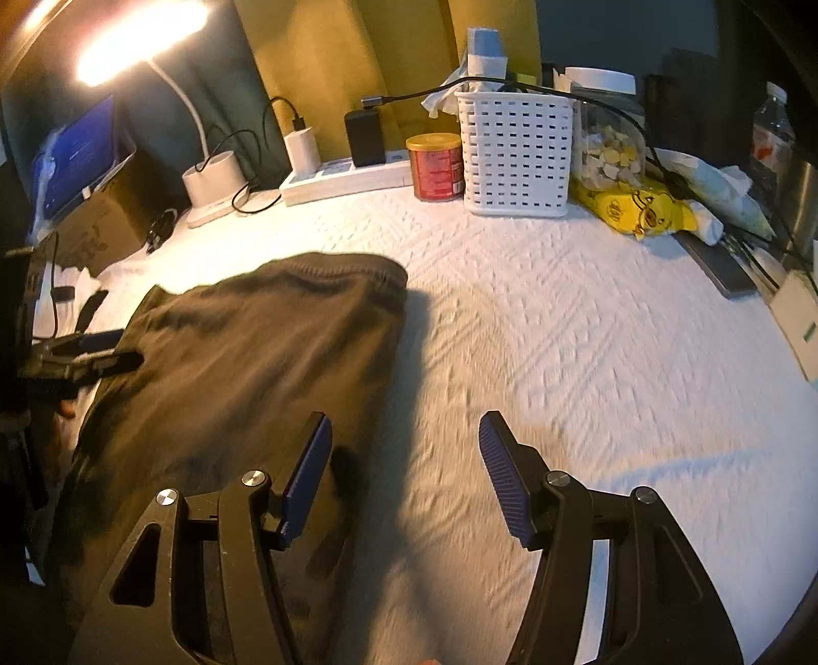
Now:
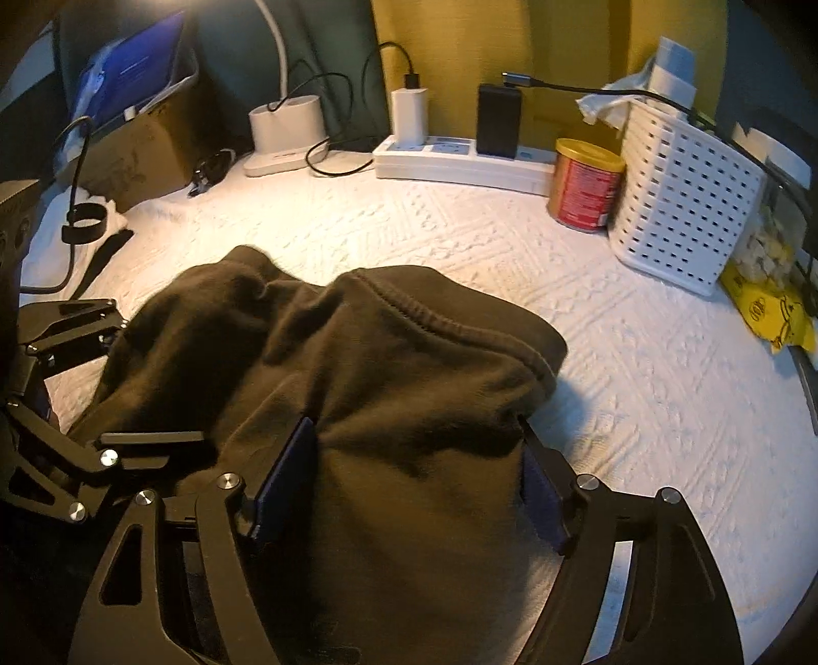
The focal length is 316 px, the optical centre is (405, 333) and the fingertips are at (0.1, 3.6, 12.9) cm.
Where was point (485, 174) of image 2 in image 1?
[365, 181]
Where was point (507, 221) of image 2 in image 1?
[380, 211]
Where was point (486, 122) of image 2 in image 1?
[356, 141]
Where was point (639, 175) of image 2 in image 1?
[463, 144]
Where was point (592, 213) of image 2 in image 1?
[445, 185]
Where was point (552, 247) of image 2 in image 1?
[413, 219]
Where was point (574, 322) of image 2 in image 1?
[424, 262]
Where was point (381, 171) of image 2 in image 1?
[288, 200]
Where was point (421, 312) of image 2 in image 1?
[310, 270]
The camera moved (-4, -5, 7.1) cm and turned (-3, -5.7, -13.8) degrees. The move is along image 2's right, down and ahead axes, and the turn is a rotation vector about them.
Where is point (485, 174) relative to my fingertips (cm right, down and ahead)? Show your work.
Same point in image 1: (365, 181)
Lens distortion: too large to triangulate
Depth by eye ≈ 24.1 cm
Right of the camera ≈ 6.9 cm
Down from the camera ≈ -13.7 cm
From the fingertips = (right, down, depth) - fingertips = (6.9, -13.7, 24.1) - (0.1, 3.6, 12.9) = (6.8, -17.3, 11.2) cm
Between the fingers? no
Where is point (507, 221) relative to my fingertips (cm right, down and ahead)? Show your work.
Same point in image 1: (380, 211)
Lens distortion: too large to triangulate
Depth by eye ≈ 21.2 cm
Right of the camera ≈ 7.5 cm
Down from the camera ≈ -8.2 cm
From the fingertips = (right, down, depth) - fingertips = (7.5, -8.2, 21.2) - (0.1, 3.6, 12.9) = (7.4, -11.8, 8.3) cm
Between the fingers? no
